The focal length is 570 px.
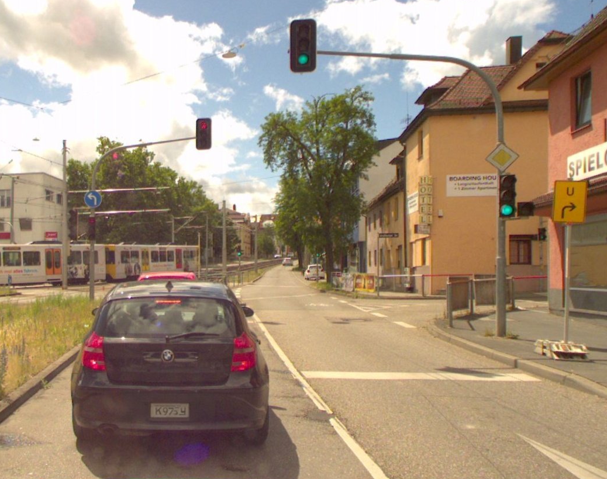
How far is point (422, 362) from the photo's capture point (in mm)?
9764

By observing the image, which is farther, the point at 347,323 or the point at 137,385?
the point at 347,323

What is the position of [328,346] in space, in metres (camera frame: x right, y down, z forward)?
(0.35, 2.04, 11.35)

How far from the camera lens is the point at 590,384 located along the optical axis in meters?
8.00

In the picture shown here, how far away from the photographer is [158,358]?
4.26m

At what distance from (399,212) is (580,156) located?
864 inches

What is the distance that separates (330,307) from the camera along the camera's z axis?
21863mm

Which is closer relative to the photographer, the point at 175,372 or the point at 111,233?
the point at 175,372

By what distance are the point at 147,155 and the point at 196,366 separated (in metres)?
75.7

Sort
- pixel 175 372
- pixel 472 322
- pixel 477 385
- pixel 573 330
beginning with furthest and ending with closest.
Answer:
pixel 472 322 → pixel 573 330 → pixel 477 385 → pixel 175 372

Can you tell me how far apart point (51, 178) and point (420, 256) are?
50812 mm

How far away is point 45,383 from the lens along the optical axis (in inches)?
261

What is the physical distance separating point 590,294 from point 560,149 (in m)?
3.96

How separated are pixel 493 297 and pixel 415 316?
7.46ft

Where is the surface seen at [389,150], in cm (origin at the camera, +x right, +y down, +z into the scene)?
(638, -734, 5244)

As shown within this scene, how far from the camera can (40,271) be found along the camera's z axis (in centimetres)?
4088

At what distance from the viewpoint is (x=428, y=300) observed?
26.3 m

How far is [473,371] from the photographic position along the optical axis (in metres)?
9.16

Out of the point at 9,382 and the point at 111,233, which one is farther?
the point at 111,233

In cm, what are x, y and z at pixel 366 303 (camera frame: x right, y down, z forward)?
(214, 255, 2406)

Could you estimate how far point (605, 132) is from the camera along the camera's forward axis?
603 inches

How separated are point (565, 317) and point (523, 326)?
266 cm

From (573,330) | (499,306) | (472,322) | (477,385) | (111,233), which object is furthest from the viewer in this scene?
(111,233)
